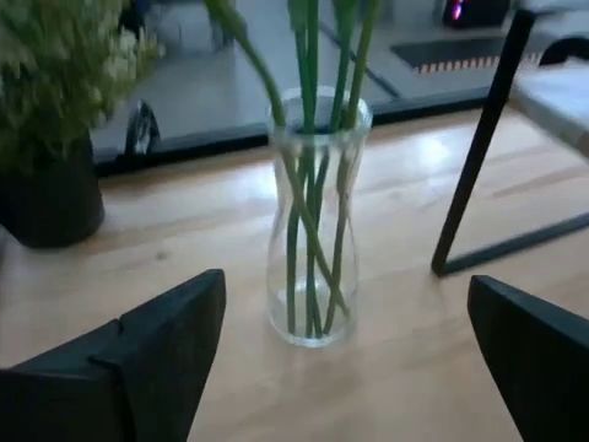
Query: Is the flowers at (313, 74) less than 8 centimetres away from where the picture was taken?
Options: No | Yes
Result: No
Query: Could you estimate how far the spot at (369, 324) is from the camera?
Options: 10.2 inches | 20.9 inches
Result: 10.2 inches
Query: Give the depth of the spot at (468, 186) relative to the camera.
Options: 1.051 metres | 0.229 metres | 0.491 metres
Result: 0.229 metres
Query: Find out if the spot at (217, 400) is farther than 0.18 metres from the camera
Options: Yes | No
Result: Yes
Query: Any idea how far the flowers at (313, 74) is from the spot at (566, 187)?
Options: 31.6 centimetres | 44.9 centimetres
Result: 31.6 centimetres
